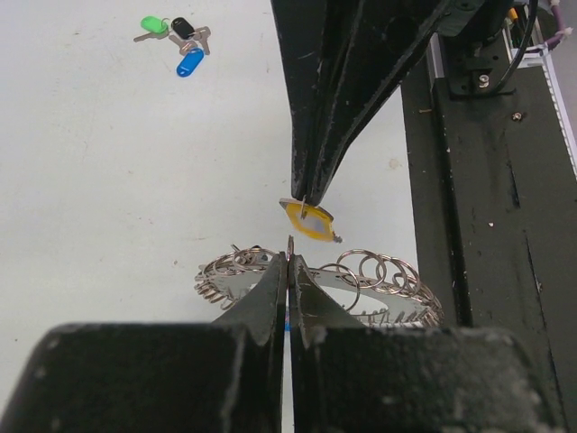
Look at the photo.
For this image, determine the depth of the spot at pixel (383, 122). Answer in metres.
0.402 m
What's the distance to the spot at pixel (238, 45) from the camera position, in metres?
0.475 m
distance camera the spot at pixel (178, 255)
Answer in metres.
0.375 m
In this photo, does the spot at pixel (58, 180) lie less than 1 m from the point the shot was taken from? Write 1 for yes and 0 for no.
1
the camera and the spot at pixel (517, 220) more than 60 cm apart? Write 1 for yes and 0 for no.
0
